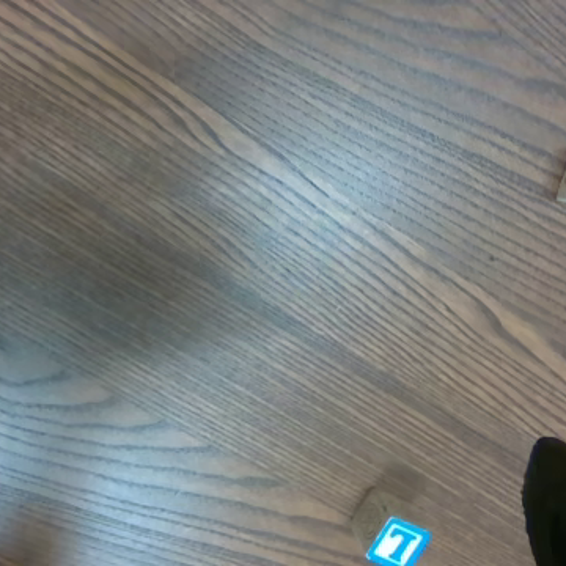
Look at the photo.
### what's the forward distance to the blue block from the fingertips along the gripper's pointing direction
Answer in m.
~0.130m

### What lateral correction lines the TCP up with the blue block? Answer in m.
right by 0.087m

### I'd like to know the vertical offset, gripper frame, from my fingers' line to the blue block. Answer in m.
down by 0.193m

